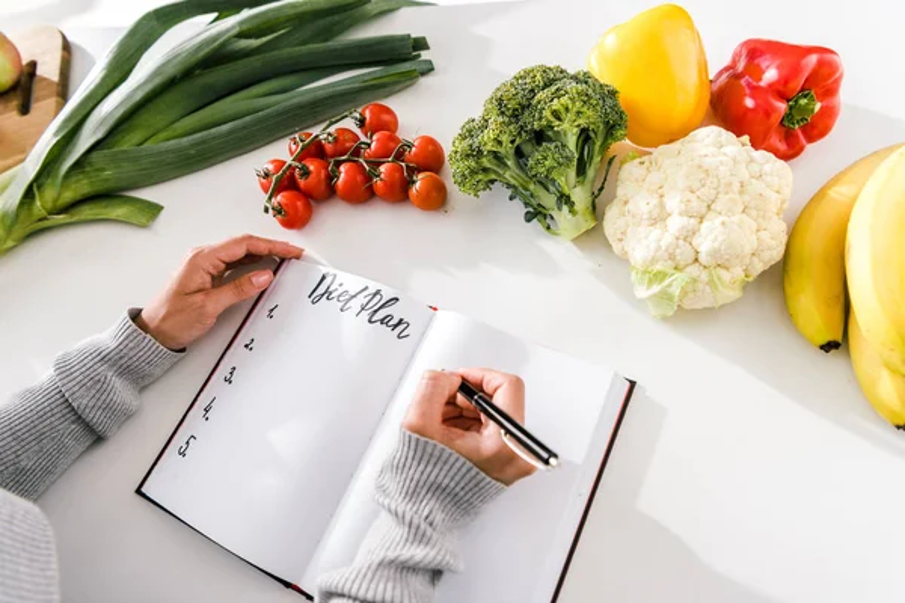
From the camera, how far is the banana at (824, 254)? 68.0 cm
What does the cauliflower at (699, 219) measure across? 14.4 cm
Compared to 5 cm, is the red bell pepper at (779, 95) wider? yes
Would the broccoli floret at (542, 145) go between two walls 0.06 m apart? no
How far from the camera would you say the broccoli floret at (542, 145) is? 69.8 cm
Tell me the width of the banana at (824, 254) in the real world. 4.5 cm
